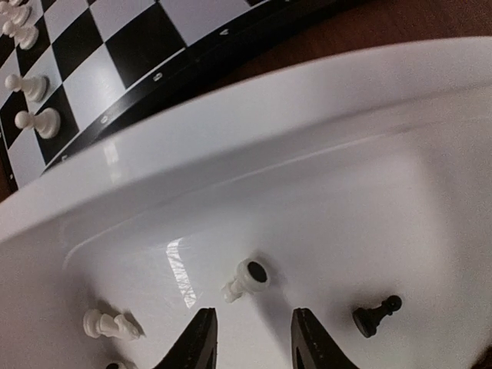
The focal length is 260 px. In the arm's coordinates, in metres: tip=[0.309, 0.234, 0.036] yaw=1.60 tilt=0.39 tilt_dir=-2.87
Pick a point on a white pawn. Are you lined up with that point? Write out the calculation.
White pawn: pixel (47, 122)
Where the gripper would land: (258, 297)
Offset right in the picture ~ -0.101 m
Offset up in the picture ~ 0.087 m
Picture right, in the arm's axes = (cos(yaw), sin(yaw)) = (cos(1.60), sin(1.60)) = (-0.029, 1.000)
Picture up, in the arm's axes = (-sin(yaw), cos(yaw)) = (-1.000, -0.029)
Move = offset right * picture right + offset up * picture up = -0.101 * (-0.029, 1.000) + 0.087 * (-1.000, -0.029) = (-0.084, -0.104) m
Goal = tip + move = (0.309, 0.234) + (-0.084, -0.104) = (0.225, 0.130) m
Length of the move = sqrt((-0.084)**2 + (-0.104)**2) = 0.134 m
Lined up (within 0.02 m)? 0.134 >= 0.02, so no
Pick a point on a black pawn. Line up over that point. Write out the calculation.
Black pawn: pixel (367, 319)
Where the gripper would land: (258, 297)
Offset right in the picture ~ 0.050 m
Offset up in the picture ~ -0.008 m
Picture right, in the arm's axes = (cos(yaw), sin(yaw)) = (cos(1.60), sin(1.60)) = (-0.029, 1.000)
Picture up, in the arm's axes = (-sin(yaw), cos(yaw)) = (-1.000, -0.029)
Move = offset right * picture right + offset up * picture up = 0.050 * (-0.029, 1.000) + (-0.008) * (-1.000, -0.029) = (0.007, 0.050) m
Goal = tip + move = (0.309, 0.234) + (0.007, 0.050) = (0.316, 0.284) m
Length of the move = sqrt(0.007**2 + 0.050**2) = 0.050 m
Lined up already (within 0.02 m)? 0.050 >= 0.02, so no
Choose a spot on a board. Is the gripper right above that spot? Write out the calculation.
Board: pixel (113, 57)
Where the gripper would land: (258, 297)
Offset right in the picture ~ -0.064 m
Offset up in the picture ~ 0.114 m
Picture right, in the arm's axes = (cos(yaw), sin(yaw)) = (cos(1.60), sin(1.60)) = (-0.029, 1.000)
Picture up, in the arm's axes = (-sin(yaw), cos(yaw)) = (-1.000, -0.029)
Move = offset right * picture right + offset up * picture up = -0.064 * (-0.029, 1.000) + 0.114 * (-1.000, -0.029) = (-0.112, -0.067) m
Goal = tip + move = (0.309, 0.234) + (-0.112, -0.067) = (0.197, 0.167) m
Length of the move = sqrt((-0.112)**2 + (-0.067)**2) = 0.131 m
Lined up (within 0.02 m)? 0.131 >= 0.02, so no
